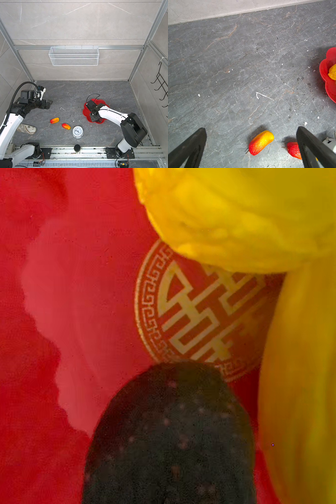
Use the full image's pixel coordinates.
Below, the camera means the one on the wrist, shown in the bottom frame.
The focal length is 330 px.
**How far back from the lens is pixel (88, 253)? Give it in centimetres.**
11.3

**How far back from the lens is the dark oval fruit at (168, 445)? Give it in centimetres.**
7.3

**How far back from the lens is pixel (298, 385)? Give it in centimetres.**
9.8

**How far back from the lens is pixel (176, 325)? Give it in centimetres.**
12.1

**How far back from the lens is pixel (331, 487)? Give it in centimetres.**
9.4

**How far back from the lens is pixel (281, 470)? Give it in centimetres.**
10.6

